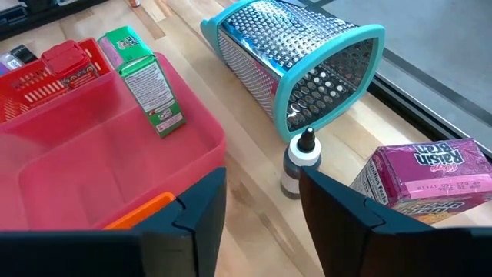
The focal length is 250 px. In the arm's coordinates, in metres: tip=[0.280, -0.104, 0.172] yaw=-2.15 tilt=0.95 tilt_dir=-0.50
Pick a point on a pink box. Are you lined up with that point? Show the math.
Pink box: pixel (427, 178)
Spot straight below the gripper: (275, 251)
Error right in the picture: about 0.104 m
Error up in the picture: about 0.023 m
Picture right, in the arm's axes = (cos(yaw), sin(yaw)) = (cos(-2.15), sin(-2.15)) = (-0.547, -0.837)
Picture up, in the arm's axes = (-sin(yaw), cos(yaw)) = (0.837, -0.547)
Move = error right * picture right + error up * picture up = 0.104 * (-0.547, -0.837) + 0.023 * (0.837, -0.547) = (-0.038, -0.100) m
Goal = tip + move = (0.280, -0.104) + (-0.038, -0.100) = (0.242, -0.204) m
Distance to move = sqrt((-0.038)^2 + (-0.100)^2) = 0.107 m
Lined up (within 0.02 m)? 0.107 >= 0.02, so no
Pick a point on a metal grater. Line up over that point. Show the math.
Metal grater: pixel (296, 65)
Spot straight below the gripper: (275, 251)
Error right in the picture: about 0.032 m
Error up in the picture: about 0.144 m
Picture right, in the arm's axes = (cos(yaw), sin(yaw)) = (cos(-2.15), sin(-2.15)) = (-0.547, -0.837)
Picture up, in the arm's axes = (-sin(yaw), cos(yaw)) = (0.837, -0.547)
Move = error right * picture right + error up * picture up = 0.032 * (-0.547, -0.837) + 0.144 * (0.837, -0.547) = (0.103, -0.106) m
Goal = tip + move = (0.280, -0.104) + (0.103, -0.106) = (0.383, -0.210) m
Distance to move = sqrt(0.103^2 + (-0.106)^2) = 0.148 m
Lined up before moving (within 0.02 m)? 0.148 >= 0.02, so no
